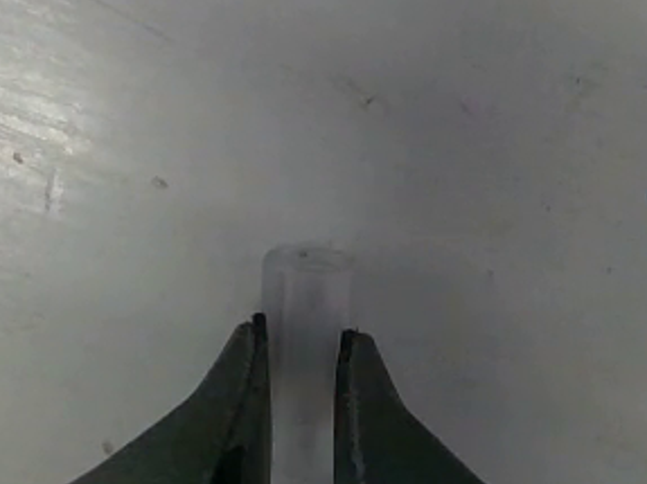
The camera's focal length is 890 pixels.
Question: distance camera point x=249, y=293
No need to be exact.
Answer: 6 in

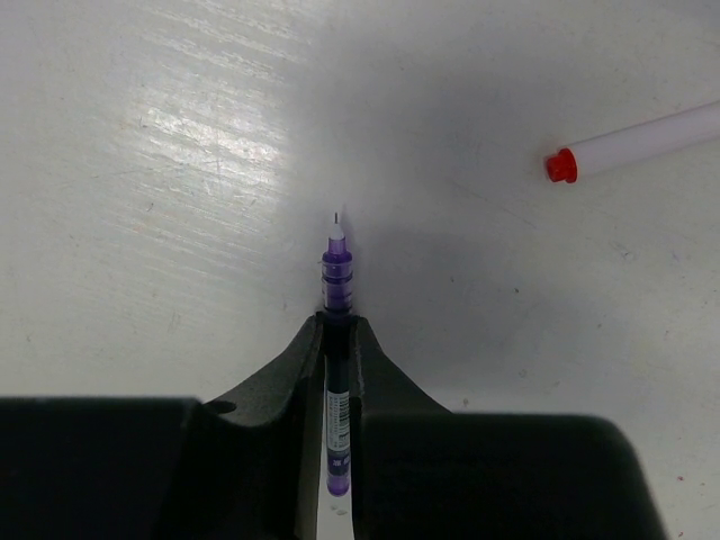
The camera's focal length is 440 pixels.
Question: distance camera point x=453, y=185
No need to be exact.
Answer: 5 in

